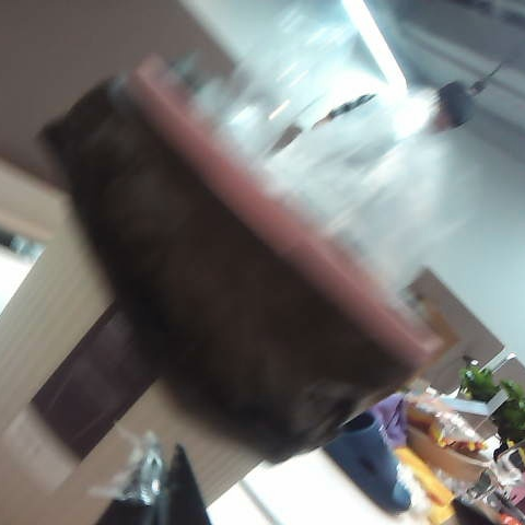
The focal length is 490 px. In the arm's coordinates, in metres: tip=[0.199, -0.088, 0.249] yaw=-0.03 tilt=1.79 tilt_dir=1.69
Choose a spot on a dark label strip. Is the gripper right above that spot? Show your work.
Dark label strip: pixel (93, 383)
Spot straight below the gripper: below the picture
Gap right in the picture ≈ -0.007 m
Gap up in the picture ≈ 0.157 m
Picture right, in the arm's axes = (cos(yaw), sin(yaw)) = (cos(-0.03), sin(-0.03)) = (1.000, -0.030)
Picture up, in the arm's axes = (-sin(yaw), cos(yaw)) = (0.030, 1.000)
Move = gap right × picture right + gap up × picture up = -0.007 × (1.000, -0.030) + 0.157 × (0.030, 1.000) = (-0.002, 0.157) m
Goal = tip + move = (0.199, -0.088) + (-0.002, 0.157) = (0.197, 0.069) m
Length of the move = √((-0.002)² + 0.157²) = 0.157 m
Lined up (within 0.02 m)? 0.157 ≥ 0.02, so no
